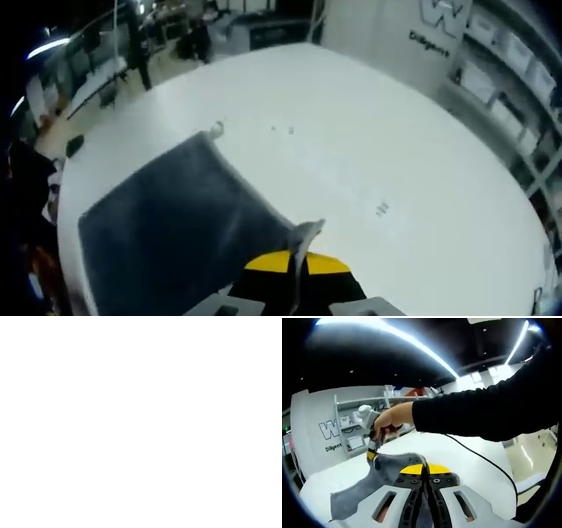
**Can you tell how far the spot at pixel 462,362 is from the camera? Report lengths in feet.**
11.5 ft

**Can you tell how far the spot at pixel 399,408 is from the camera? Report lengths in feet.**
0.8 ft

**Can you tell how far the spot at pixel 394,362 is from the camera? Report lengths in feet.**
8.0 ft

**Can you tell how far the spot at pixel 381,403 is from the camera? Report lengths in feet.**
9.7 ft

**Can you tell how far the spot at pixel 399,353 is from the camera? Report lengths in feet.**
6.9 ft

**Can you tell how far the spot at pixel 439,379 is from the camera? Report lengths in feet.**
15.8 ft

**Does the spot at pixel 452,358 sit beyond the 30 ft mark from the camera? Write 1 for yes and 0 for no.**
0

